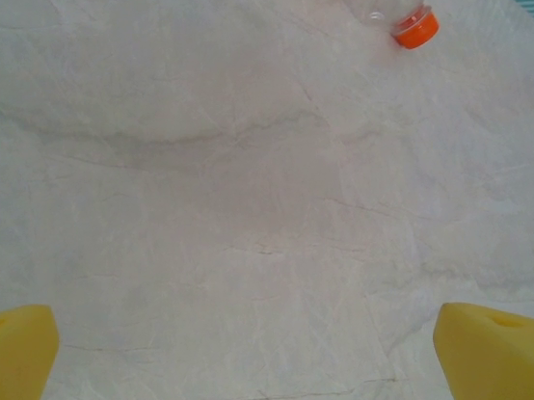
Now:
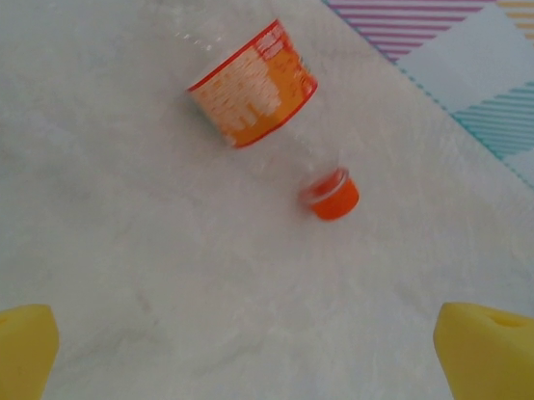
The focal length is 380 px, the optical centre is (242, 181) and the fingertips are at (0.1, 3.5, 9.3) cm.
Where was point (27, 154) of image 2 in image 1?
out of view
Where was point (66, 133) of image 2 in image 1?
out of view
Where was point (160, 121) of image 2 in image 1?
out of view
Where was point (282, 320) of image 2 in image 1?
[392, 117]
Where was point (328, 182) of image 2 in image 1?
[414, 17]
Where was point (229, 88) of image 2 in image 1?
out of view
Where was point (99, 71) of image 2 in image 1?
out of view
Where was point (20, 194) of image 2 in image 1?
[228, 21]
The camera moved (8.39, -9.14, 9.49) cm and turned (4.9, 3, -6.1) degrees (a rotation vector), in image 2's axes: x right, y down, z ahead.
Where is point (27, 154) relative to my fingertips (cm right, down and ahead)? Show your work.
Same point in image 1: out of view, so can't triangulate
Estimated depth ≈ 16.8 cm
Right of the camera = (x - centre x) * depth / focal length = (27 - 242) * 16.8 / 380 = -9.5 cm
Down from the camera = (y - centre y) * depth / focal length = (154 - 181) * 16.8 / 380 = -1.2 cm
From the fingertips = (right, down, depth) - fingertips = (-9.5, -1.2, 16.8) - (0.1, 3.5, 9.3) = (-9.6, -4.7, 7.5) cm
Is that point where the fingertips would close? no
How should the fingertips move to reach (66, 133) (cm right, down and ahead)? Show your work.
Same point in image 1: out of view, so can't triangulate
Estimated depth ≈ 17.9 cm
Right of the camera = (x - centre x) * depth / focal length = (66 - 242) * 17.9 / 380 = -8.3 cm
Down from the camera = (y - centre y) * depth / focal length = (133 - 181) * 17.9 / 380 = -2.3 cm
From the fingertips = (right, down, depth) - fingertips = (-8.3, -2.3, 17.9) - (0.1, 3.5, 9.3) = (-8.4, -5.8, 8.6) cm
Is that point where the fingertips would close? no
